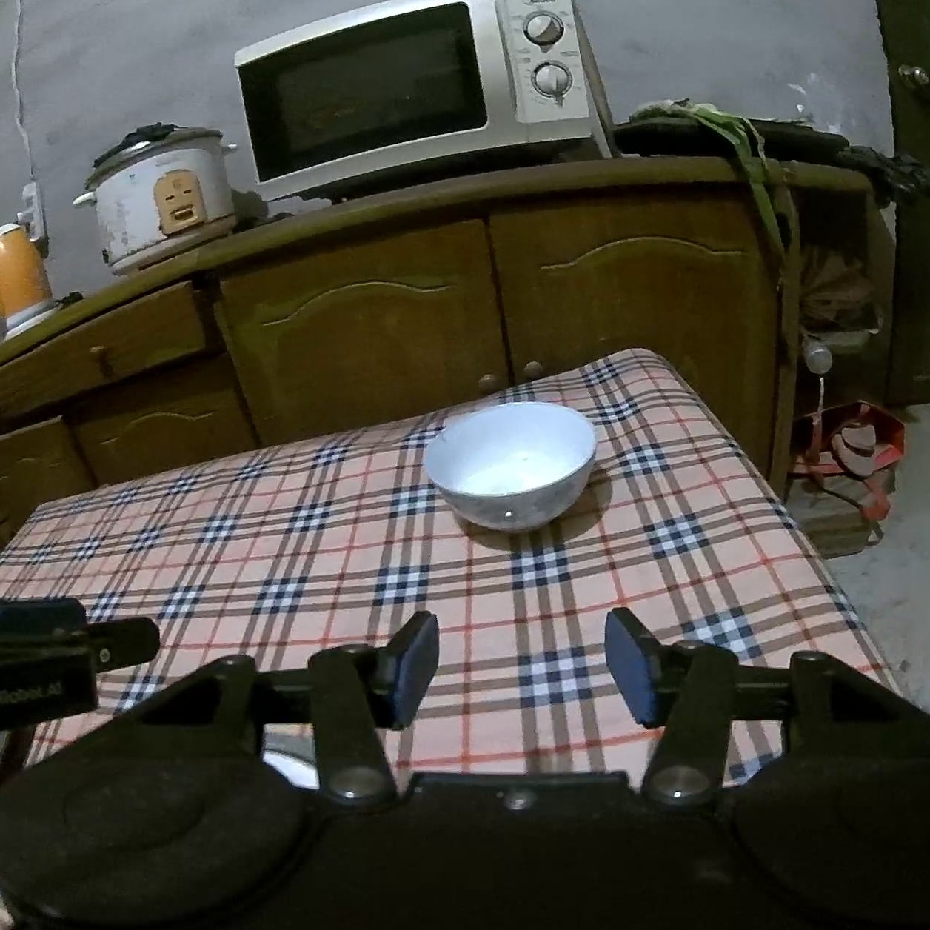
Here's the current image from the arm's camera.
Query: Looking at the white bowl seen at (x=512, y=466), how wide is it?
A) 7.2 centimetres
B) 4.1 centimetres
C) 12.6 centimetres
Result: C
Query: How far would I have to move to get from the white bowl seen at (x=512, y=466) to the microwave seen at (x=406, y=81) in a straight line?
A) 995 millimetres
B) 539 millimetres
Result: B
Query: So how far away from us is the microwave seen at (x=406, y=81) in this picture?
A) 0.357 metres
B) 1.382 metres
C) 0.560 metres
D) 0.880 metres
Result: C
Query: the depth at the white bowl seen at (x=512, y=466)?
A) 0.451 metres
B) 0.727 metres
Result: A
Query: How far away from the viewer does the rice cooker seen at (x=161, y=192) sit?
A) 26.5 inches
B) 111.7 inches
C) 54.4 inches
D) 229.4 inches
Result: A
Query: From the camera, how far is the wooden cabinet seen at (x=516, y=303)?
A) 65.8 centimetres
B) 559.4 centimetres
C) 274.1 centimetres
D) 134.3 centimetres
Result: A
